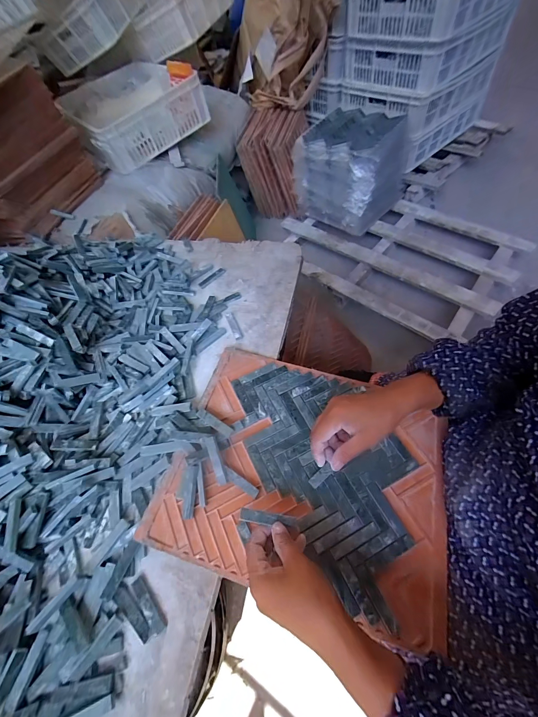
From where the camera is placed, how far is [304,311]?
0.842m

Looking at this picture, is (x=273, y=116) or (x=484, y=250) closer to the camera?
(x=484, y=250)

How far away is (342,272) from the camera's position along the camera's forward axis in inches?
46.11

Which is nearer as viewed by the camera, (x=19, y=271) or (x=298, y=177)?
(x=19, y=271)

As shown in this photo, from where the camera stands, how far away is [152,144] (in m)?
1.143

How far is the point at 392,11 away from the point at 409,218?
663mm

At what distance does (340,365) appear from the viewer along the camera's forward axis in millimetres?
872

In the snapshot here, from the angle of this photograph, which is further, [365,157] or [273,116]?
[273,116]

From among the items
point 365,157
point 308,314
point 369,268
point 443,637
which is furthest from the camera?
point 369,268

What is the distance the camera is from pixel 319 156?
111.7 centimetres

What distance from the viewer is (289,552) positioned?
0.302m

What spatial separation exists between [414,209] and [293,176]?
0.543m

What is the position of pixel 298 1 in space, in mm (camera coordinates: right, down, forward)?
(120, -1436, 1214)

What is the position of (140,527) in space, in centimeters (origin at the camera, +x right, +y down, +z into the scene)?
(-16.3, 21.6, 38.4)

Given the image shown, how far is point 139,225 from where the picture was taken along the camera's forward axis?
0.972 metres

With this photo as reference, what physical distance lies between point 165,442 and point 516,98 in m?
1.983

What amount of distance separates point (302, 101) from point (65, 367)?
1750 mm

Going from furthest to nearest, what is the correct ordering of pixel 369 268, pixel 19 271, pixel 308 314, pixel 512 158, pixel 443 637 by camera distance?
pixel 512 158 → pixel 369 268 → pixel 308 314 → pixel 19 271 → pixel 443 637

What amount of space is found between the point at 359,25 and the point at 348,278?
3.246ft

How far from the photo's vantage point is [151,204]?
1039 mm

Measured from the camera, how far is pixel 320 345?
2.723 feet

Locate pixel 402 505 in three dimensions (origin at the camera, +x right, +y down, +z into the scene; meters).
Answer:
(0.172, 0.189, 0.387)

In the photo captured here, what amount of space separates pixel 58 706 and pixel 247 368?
17.01 inches
